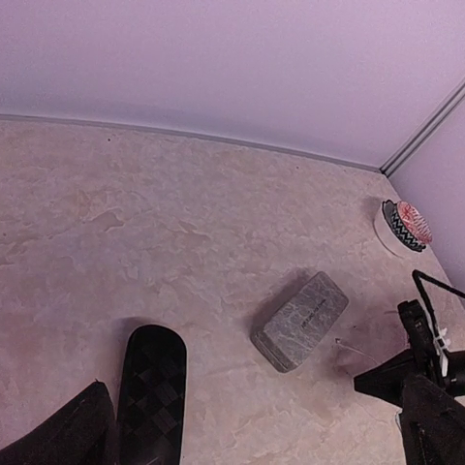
Input: what's the side-to-side gap from the fingers to the grey case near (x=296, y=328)
Round it.
Output: The arm's lateral step to align the jaws with the grey case is 5 centimetres right.
Input: how far till the fingertips are even with the grey case
Round it.
Output: For the fingertips to be even with the grey case, the arm must advance 26 centimetres.
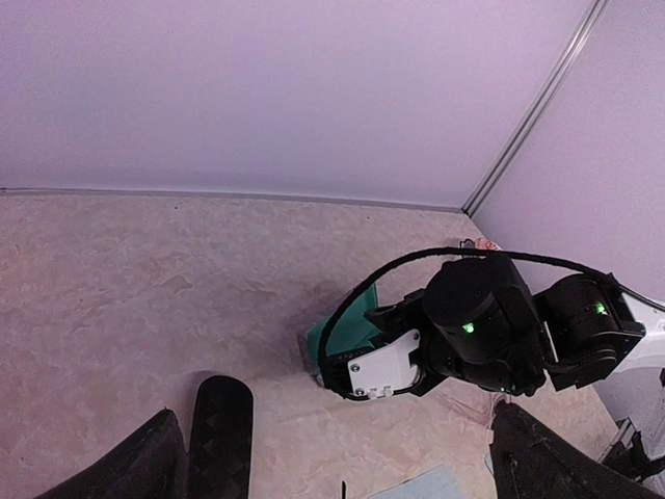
Input: what's the side-to-side gap from the fingers to the light blue cloth near (x=437, y=483)
Round it.
Output: The arm's lateral step to align the jaws with the light blue cloth near (x=437, y=483) is 13 centimetres right.
Input: how far till the fingertips are even with the light blue cloth near (x=437, y=483)
Round it.
Output: For the fingertips to be even with the light blue cloth near (x=437, y=483), the arm must advance 16 centimetres.
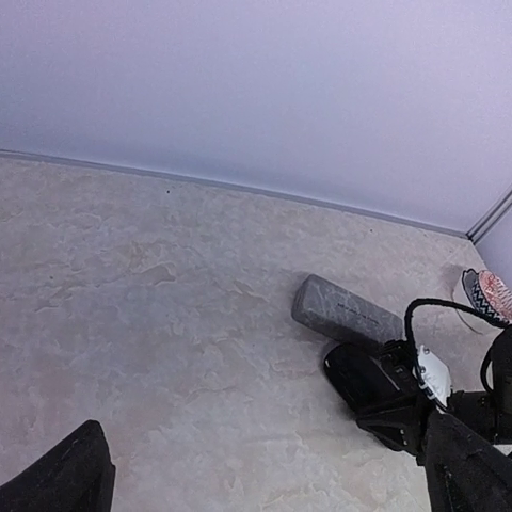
Input: what's the side-to-side gap from the fingers to the grey block
Round it.
Output: The arm's lateral step to align the jaws with the grey block is 10 centimetres right.
Input: how far till the fingertips are even with the grey block
Round it.
Output: For the fingertips to be even with the grey block, the arm must advance 34 centimetres.
